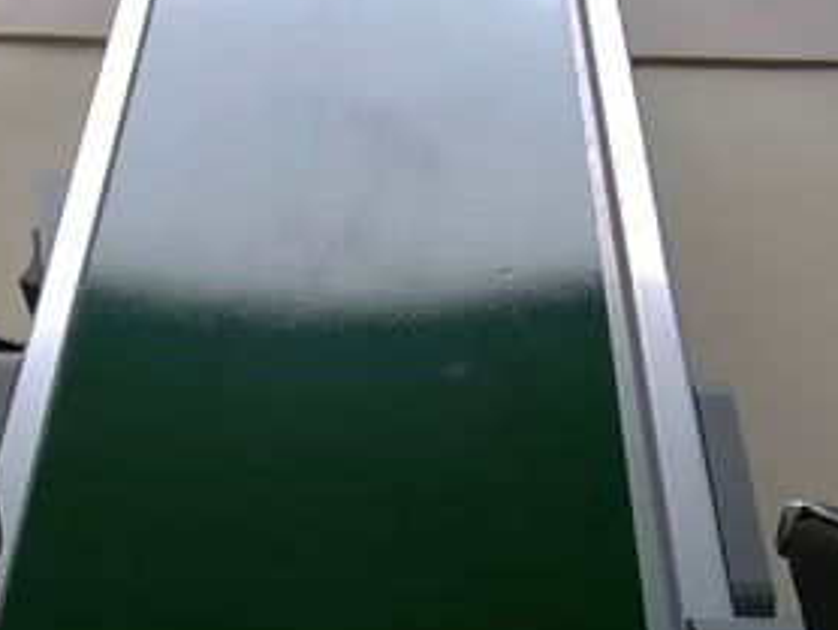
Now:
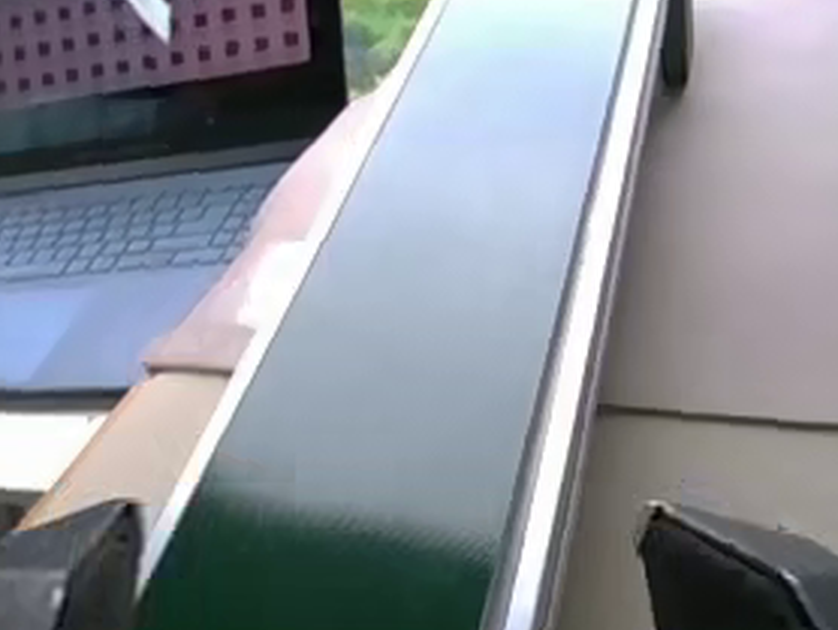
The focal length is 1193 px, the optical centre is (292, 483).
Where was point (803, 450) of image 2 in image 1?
[777, 91]
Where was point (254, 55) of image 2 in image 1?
out of view
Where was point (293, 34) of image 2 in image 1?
out of view
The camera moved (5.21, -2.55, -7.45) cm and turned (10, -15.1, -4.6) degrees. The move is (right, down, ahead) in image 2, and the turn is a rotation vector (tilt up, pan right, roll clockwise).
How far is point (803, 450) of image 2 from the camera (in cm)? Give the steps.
In image 1: (777, 91)
Lens distortion: small
With the camera's turn undone = (777, 91) rotated by (-10, 15.1, 4.6) degrees = (1194, 326)
Shift in x = 1194 - 803 = 391 px
Pixels from centre = 1194 - 292 = 902 px
Depth = (focal length * move right - pixels from centre * move ahead) / shift = (1193 * 5.21 - 902 * (-7.45)) / 391 = (6215.53 - (-6719.9)) / 391 = 12935.43 / 391 = 33.1 cm
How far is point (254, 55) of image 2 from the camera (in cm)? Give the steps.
In image 1: out of view, so can't triangulate
Depth by eye ≈ 73.8 cm
